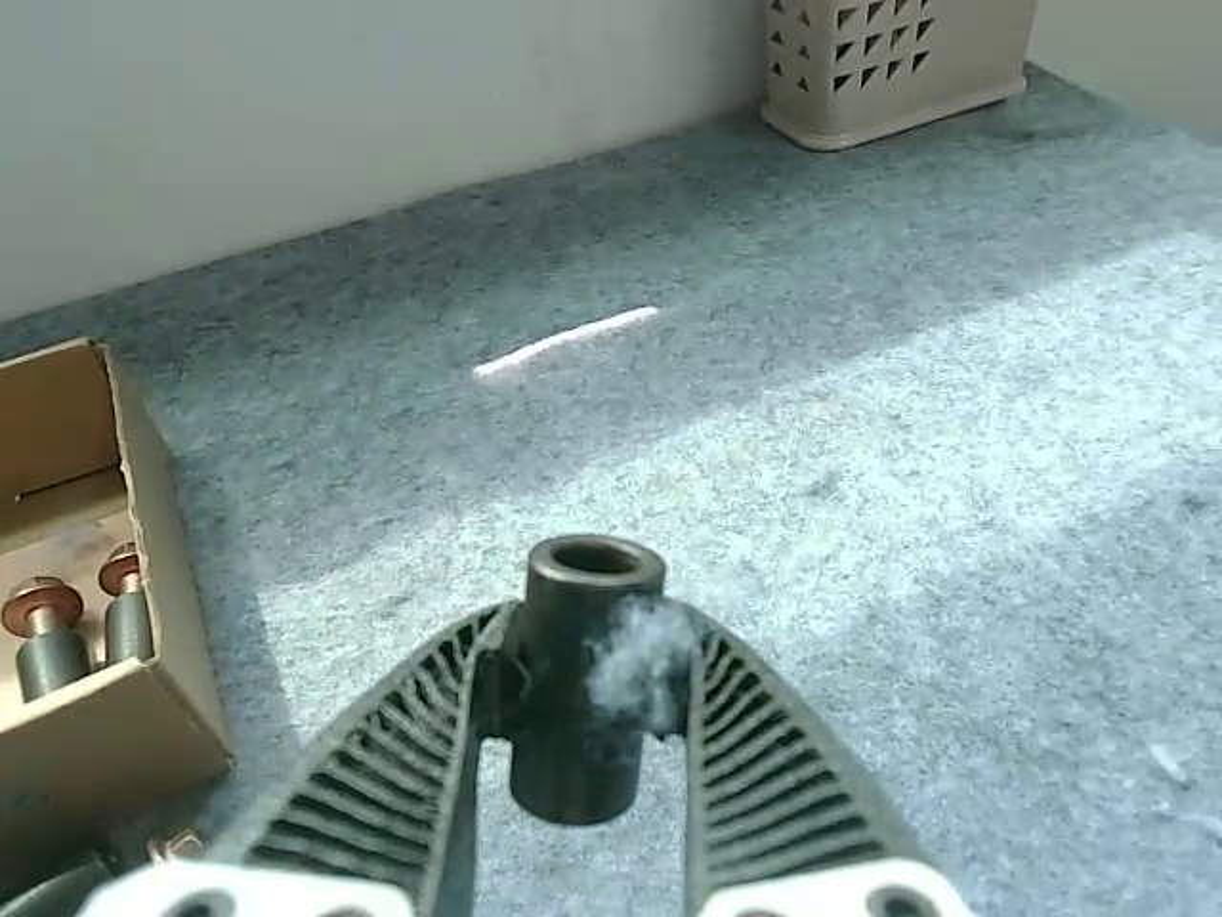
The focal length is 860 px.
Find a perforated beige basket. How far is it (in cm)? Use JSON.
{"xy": [898, 60], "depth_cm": 43.7}
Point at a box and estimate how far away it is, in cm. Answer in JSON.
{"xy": [75, 554], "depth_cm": 29.0}
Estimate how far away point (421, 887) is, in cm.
7.7
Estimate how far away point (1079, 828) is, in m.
0.204
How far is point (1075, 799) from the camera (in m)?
0.209
